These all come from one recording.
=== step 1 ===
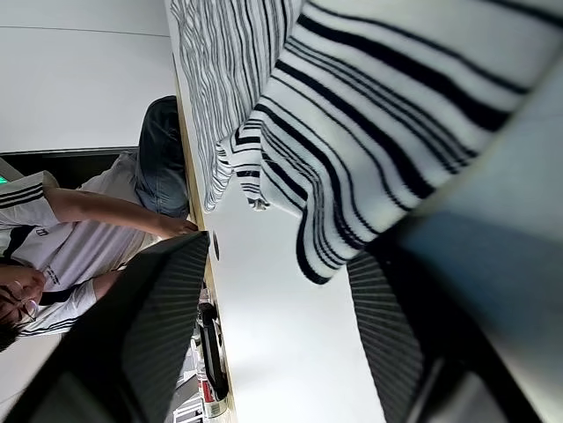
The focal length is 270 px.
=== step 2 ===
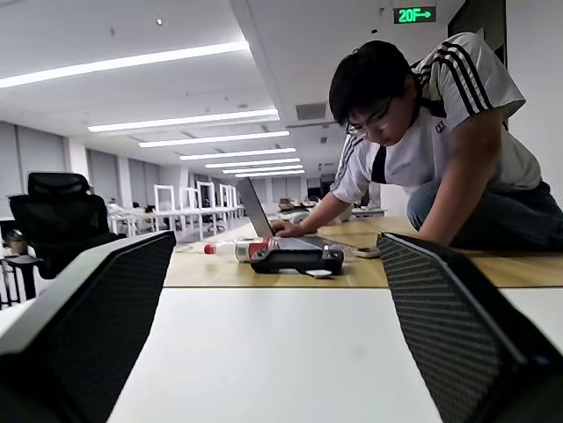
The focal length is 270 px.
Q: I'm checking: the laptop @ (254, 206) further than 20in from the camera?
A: Yes
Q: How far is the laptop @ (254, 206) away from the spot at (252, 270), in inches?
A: 9.9in
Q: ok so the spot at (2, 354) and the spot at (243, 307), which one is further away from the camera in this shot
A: The spot at (243, 307)
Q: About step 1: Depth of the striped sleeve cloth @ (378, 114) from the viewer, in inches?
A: 2.9in
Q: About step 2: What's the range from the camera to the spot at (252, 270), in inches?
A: 23.5in
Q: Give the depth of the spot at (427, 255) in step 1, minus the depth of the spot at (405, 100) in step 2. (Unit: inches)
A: -23.3in
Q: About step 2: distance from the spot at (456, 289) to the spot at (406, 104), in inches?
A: 29.2in
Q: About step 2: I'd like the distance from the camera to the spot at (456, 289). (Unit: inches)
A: 2.3in
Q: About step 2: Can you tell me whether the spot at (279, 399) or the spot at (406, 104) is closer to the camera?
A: The spot at (279, 399)
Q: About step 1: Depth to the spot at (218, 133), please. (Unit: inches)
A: 9.2in
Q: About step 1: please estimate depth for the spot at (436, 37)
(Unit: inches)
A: 2.4in
